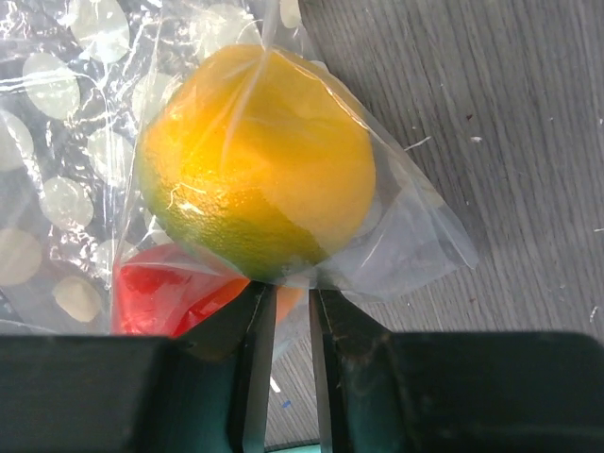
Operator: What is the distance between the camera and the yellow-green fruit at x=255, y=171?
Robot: That's 9.7 centimetres.
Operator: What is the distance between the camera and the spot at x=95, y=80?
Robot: That's 16.5 centimetres.
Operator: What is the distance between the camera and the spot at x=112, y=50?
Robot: That's 15.7 centimetres.
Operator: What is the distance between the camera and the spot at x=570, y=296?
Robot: That's 16.4 centimetres.
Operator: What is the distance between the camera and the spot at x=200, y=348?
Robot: That's 7.0 centimetres.
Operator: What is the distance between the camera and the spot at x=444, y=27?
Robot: That's 13.3 centimetres.
